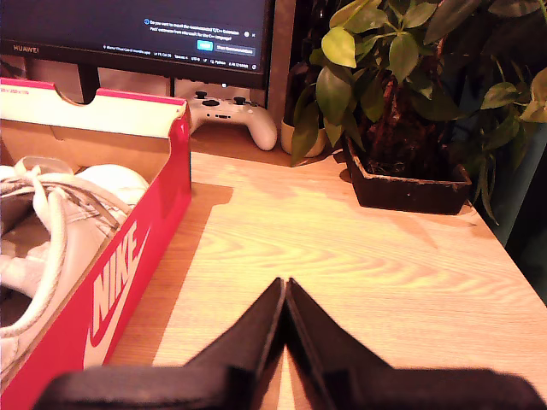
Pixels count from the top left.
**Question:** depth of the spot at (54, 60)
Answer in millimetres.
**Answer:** About 448 millimetres

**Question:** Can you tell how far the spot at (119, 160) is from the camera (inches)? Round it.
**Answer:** About 15 inches

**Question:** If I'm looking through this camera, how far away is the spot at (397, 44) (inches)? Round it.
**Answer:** About 14 inches

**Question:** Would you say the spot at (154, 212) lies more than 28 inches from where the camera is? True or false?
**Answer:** False

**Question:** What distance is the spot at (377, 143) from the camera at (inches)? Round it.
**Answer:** About 19 inches

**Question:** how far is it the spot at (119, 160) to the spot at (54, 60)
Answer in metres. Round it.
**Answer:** About 0.17 metres

